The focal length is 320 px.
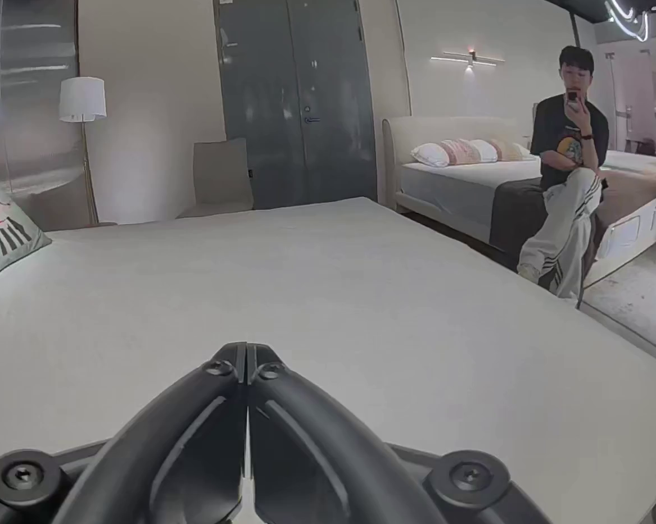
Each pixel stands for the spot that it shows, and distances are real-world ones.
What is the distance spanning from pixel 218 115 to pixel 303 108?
2.595 ft

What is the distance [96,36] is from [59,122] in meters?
1.01

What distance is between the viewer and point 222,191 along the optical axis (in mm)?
1927

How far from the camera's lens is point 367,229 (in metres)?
1.03

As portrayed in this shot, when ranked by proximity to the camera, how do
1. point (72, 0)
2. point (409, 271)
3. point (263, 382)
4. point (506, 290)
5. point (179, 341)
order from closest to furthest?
point (263, 382) → point (179, 341) → point (506, 290) → point (409, 271) → point (72, 0)

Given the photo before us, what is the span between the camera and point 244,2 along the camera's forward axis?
2176 millimetres

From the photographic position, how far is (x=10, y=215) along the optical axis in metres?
0.78

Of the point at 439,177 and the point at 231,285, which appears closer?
the point at 231,285

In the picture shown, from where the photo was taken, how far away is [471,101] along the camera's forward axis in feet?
10.27

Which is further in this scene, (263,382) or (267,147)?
(267,147)

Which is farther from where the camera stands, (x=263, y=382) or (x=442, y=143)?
(x=442, y=143)

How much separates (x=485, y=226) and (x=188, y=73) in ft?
8.78

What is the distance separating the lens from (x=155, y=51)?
2.11m

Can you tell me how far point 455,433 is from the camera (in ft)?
1.07

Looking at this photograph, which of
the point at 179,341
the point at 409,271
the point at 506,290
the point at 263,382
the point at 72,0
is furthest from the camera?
the point at 72,0

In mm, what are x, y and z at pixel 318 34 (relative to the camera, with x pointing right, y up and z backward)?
(8, 2104, -2482)

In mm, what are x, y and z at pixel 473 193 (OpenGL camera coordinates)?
(970, 408, -1966)

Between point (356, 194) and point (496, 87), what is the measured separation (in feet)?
7.38

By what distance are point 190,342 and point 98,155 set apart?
280.0 cm

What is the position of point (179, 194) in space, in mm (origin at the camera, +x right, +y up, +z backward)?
(-1351, 604, -2637)

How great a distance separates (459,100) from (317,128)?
1.69m

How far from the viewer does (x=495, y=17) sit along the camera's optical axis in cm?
287.5

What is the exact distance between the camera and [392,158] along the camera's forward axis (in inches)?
115.27
